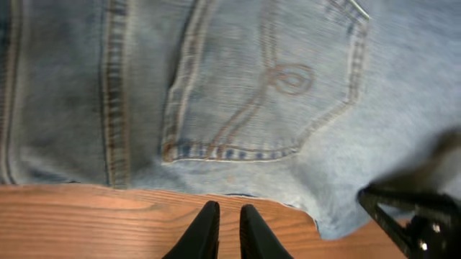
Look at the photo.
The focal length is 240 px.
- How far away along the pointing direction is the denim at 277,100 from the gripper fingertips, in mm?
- 108 mm
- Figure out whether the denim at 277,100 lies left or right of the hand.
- right
